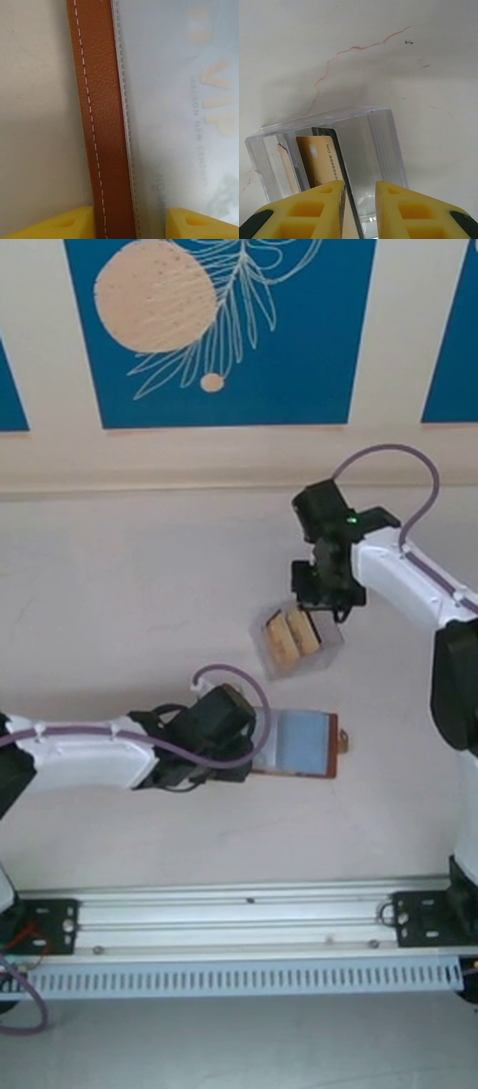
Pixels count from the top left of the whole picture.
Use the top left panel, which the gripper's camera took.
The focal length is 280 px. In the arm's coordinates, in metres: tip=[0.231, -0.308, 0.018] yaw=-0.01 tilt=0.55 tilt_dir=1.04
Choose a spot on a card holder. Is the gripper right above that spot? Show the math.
Card holder: pixel (94, 89)
Where the gripper would land: (130, 221)
Offset right in the image ≈ -0.012 m
Offset up in the image ≈ 0.043 m
Image right, in the arm's axes = (cos(yaw), sin(yaw)) = (cos(-0.01), sin(-0.01)) = (1.000, -0.010)
Image up, in the arm's axes = (-sin(yaw), cos(yaw)) = (0.010, 1.000)
Move = offset right · image right + offset up · image up = -0.012 · (1.000, -0.010) + 0.043 · (0.010, 1.000) = (-0.012, 0.043) m
New position = tip + move = (0.231, -0.308) + (-0.012, 0.043) = (0.219, -0.265) m
Distance to move = √((-0.012)² + 0.043²) = 0.045 m
Lined up (within 0.02 m)? 0.045 ≥ 0.02, so no
